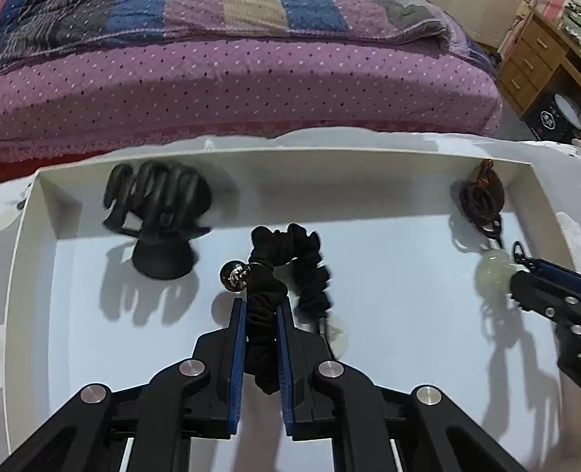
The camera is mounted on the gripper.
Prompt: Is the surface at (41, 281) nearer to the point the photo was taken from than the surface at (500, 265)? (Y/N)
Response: Y

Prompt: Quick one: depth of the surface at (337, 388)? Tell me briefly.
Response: Depth: 70 mm.

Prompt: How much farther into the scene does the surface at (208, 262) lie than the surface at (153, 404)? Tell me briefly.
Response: 94 mm.

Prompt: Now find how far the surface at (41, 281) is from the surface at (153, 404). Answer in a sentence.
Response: My estimate is 112 mm.

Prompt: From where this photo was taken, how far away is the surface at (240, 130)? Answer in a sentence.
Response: The surface at (240, 130) sits about 834 mm away.

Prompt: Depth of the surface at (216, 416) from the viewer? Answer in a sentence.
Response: That's 61 mm.

